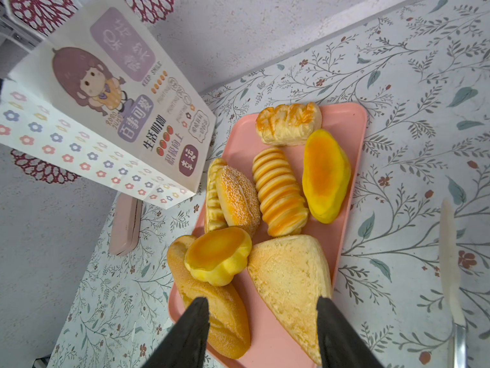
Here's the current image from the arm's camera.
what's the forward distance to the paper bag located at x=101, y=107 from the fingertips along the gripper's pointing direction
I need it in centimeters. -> 25.1
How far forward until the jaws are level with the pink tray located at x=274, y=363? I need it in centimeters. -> 8.2
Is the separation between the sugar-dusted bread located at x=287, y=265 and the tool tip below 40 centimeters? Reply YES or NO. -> YES
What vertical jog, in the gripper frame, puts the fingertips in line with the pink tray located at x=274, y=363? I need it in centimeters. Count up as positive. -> -20.8
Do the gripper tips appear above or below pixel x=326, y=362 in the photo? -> above
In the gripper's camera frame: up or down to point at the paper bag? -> up
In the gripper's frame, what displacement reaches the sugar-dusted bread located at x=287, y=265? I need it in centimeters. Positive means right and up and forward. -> 3.1, -10.1, 12.3
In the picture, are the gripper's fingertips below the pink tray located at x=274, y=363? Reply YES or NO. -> NO
